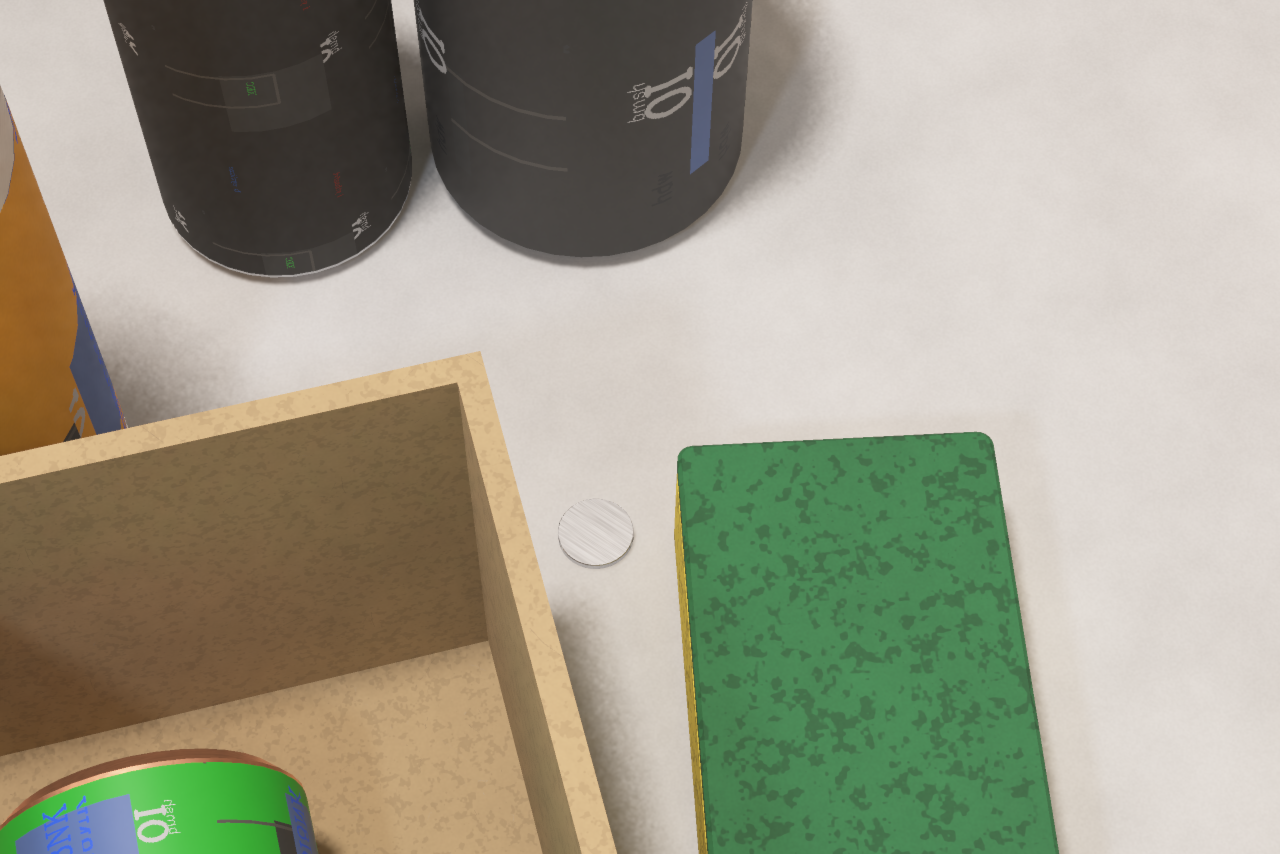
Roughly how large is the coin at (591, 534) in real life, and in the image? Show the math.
Real size: about 1.8 cm
Endpoints: (558, 534), (633, 534)
Size in pixels = 633 - 558 = 75 px
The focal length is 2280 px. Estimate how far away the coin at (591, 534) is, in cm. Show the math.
Depth = focal length * real size / size in pixels = 2280 * 1.8 / 75 = 54.7 cm
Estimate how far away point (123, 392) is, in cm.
57.2
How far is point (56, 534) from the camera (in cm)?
44.3
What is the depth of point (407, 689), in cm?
52.9
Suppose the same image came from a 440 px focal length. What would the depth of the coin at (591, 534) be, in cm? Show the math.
Depth = focal length * real size / size in pixels = 440 * 1.8 / 75 = 10.6 cm
